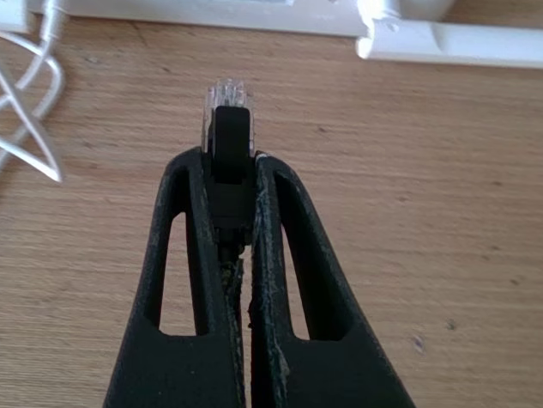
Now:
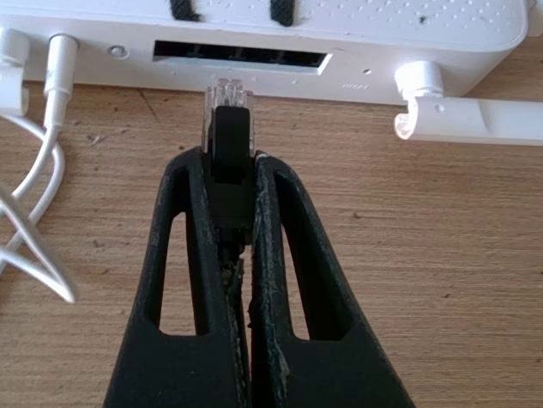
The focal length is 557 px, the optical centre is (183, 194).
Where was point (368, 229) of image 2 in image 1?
[332, 141]
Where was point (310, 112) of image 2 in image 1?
[286, 43]
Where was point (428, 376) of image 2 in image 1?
[378, 265]
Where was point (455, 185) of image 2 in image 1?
[418, 107]
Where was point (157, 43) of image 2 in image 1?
out of view
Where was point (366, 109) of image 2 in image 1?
[336, 40]
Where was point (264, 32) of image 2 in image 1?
out of view
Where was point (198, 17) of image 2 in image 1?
out of view
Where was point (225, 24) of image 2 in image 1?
out of view
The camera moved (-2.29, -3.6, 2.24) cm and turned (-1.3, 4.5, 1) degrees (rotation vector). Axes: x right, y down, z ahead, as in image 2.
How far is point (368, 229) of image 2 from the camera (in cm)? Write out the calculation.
Match in image 1: (332, 141)
Lens distortion: small
Without the rotation = (332, 141) rotated by (1.3, -4.5, -1) degrees = (285, 127)
Disparity in y = 127 − 229 = -102 px
Pixels from centre = 127 − 194 = -67 px
Depth = (focal length × move down − pixels from centre × move ahead) / disparity = (557 × (-3.6) − (-67) × 2.24) / (-102) = (-2005.2 − (-150.08)) / (-102) = -1855.12 / (-102) = 18.2 cm
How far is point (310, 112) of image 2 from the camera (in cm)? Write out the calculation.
Match in image 1: (286, 43)
Lens distortion: small
Without the rotation = (286, 43) rotated by (1.3, -4.5, -1) degrees = (239, 30)
Disparity in y = 30 − 112 = -82 px
Pixels from centre = 30 − 194 = -164 px
Depth = (focal length × move down − pixels from centre × move ahead) / disparity = (557 × (-3.6) − (-164) × 2.24) / (-82) = (-2005.2 − (-367.36)) / (-82) = -1637.84 / (-82) = 20.0 cm
